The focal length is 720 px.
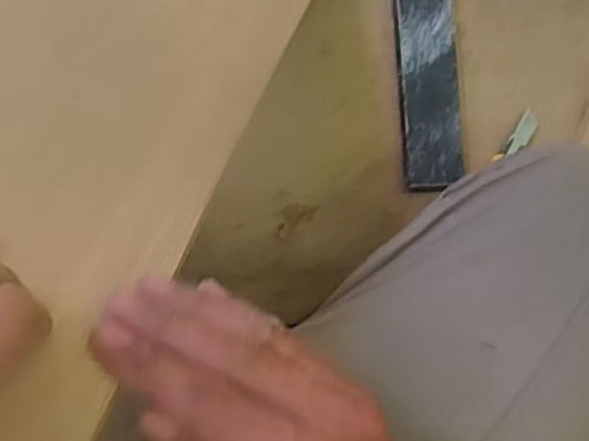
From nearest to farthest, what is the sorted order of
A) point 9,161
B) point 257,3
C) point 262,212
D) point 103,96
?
point 9,161 < point 103,96 < point 257,3 < point 262,212

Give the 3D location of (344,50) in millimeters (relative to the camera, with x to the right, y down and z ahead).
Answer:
(51, -174, 742)

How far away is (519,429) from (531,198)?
168 mm

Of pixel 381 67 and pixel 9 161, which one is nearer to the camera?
pixel 9 161

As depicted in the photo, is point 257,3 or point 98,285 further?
point 257,3

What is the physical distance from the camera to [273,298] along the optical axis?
713 mm

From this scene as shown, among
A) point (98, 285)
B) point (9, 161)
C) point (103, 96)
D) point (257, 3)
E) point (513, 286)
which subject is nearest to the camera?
point (98, 285)

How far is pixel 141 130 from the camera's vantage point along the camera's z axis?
41.2cm

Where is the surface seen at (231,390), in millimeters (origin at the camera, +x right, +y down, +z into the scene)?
(-23, 63, 266)

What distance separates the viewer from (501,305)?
19.12 inches

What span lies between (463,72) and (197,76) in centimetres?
37.8

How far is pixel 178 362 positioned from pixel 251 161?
46.3cm

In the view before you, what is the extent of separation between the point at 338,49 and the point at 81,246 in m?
0.473

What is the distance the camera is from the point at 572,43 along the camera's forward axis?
77.3 centimetres

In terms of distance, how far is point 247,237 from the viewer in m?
0.712

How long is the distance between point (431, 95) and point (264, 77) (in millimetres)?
293

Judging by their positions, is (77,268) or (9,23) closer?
(77,268)

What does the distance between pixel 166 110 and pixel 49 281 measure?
15.7cm

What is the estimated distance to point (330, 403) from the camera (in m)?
0.271

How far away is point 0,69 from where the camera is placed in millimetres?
411

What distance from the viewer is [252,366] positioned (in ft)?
0.903

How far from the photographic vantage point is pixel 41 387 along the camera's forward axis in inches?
10.74

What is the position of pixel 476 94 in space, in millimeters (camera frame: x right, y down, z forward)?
(191, -132, 758)
